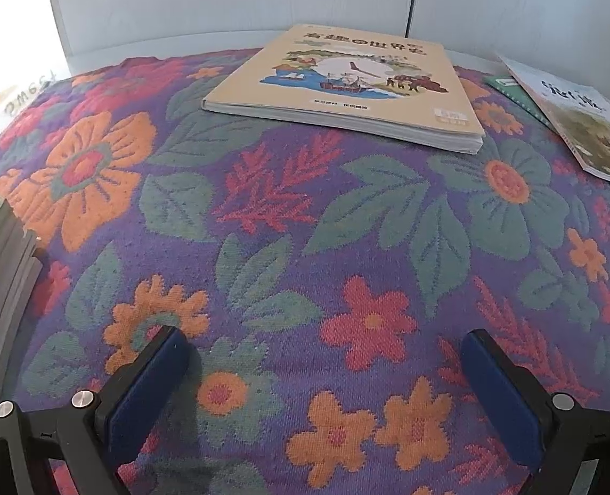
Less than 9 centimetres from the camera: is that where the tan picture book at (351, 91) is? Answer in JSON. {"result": false}
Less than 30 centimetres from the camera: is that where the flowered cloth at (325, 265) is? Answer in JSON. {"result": true}
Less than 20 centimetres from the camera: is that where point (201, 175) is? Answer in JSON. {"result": true}
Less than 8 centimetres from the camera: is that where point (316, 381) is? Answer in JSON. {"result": false}
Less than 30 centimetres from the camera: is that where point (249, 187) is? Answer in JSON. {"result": true}
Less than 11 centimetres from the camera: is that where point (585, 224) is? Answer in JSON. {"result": false}
